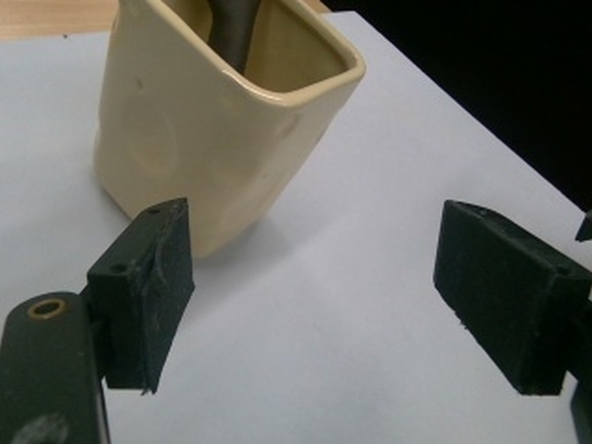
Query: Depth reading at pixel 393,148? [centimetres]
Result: approx. 37.4 cm
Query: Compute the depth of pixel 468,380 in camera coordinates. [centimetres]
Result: approx. 25.0 cm
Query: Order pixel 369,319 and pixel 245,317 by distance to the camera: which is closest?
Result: pixel 245,317
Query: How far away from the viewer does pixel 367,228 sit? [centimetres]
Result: approx. 29.0 cm
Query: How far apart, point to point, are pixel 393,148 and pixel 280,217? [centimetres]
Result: approx. 16.6 cm
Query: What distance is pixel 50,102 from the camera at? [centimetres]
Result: approx. 22.4 cm
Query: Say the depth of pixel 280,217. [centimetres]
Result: approx. 25.7 cm
